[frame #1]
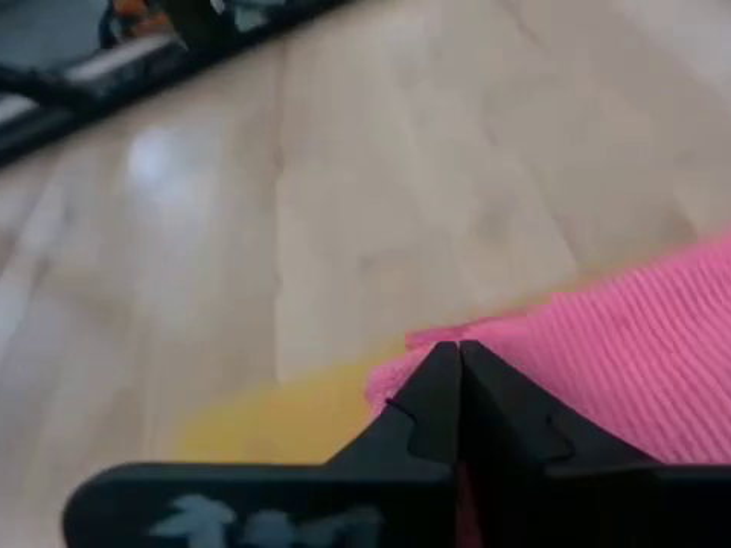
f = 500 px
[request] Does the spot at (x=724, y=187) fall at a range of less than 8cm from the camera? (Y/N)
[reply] N.
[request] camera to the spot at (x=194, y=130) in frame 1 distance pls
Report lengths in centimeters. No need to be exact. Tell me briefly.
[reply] Depth: 41cm.
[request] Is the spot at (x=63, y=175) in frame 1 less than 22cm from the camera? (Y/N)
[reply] N.
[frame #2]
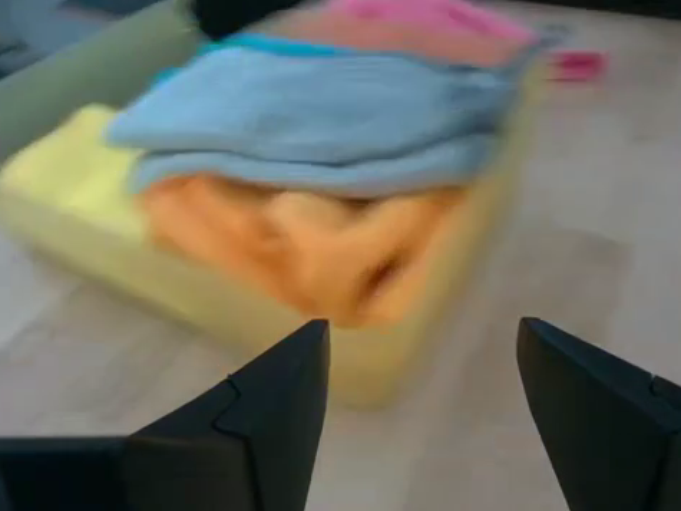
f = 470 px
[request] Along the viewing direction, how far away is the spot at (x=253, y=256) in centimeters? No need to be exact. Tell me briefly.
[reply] 18cm from the camera.
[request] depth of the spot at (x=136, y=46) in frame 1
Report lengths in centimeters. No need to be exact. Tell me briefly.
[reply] Depth: 52cm.
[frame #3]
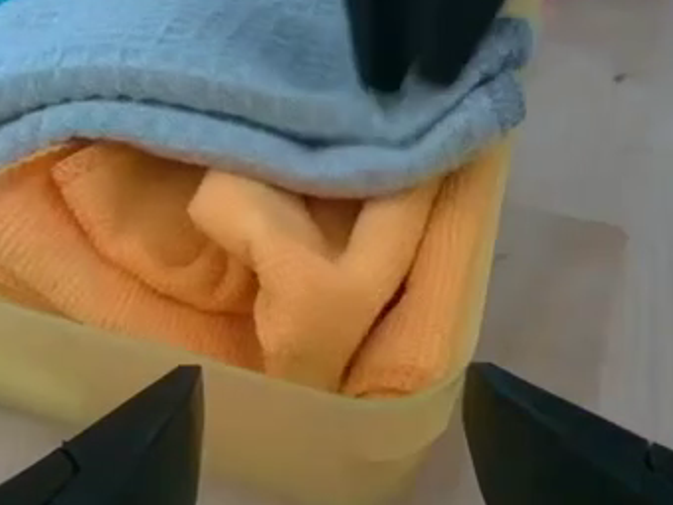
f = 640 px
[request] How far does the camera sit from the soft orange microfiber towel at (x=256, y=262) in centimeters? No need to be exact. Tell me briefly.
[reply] Looks like 14cm.
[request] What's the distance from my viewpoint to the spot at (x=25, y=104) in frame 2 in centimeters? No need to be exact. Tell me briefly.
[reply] About 29cm from the camera.
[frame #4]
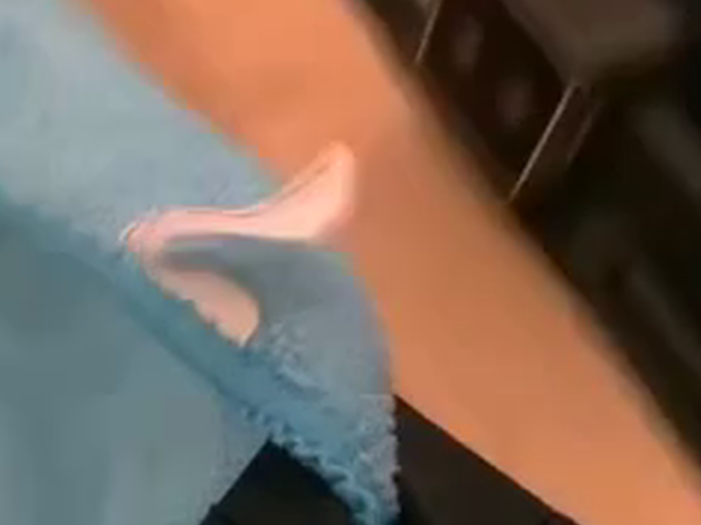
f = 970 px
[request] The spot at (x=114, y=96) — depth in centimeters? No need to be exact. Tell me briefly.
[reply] 22cm from the camera.
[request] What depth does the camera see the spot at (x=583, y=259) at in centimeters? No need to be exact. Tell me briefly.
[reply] Maybe 22cm.
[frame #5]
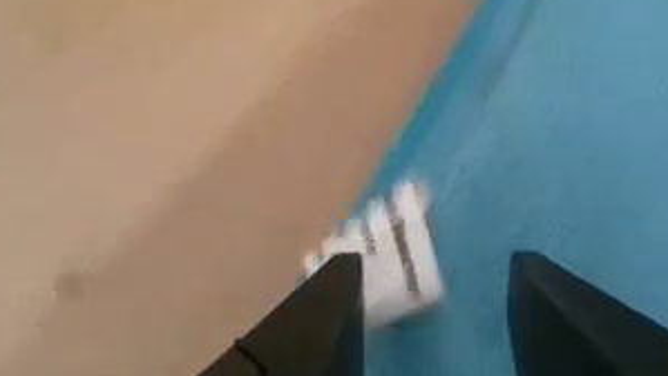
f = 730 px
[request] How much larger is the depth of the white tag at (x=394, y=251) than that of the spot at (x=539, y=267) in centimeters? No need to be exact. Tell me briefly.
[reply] The white tag at (x=394, y=251) is 3cm farther back.
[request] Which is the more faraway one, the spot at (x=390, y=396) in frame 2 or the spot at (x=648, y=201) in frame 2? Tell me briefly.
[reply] The farther one is the spot at (x=648, y=201) in frame 2.
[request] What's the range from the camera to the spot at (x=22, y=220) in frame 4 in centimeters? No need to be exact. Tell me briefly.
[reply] Around 20cm.
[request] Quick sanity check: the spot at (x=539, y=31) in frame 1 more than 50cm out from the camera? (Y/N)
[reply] N.
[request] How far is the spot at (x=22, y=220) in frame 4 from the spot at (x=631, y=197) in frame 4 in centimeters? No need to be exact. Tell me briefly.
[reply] Close to 13cm.
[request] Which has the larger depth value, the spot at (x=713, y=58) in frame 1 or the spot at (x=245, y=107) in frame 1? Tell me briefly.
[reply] The farther one is the spot at (x=245, y=107) in frame 1.
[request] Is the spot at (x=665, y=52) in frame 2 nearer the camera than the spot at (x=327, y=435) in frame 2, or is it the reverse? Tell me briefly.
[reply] Going with the spot at (x=327, y=435) in frame 2.
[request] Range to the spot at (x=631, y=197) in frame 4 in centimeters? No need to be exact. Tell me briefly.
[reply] Depth: 20cm.
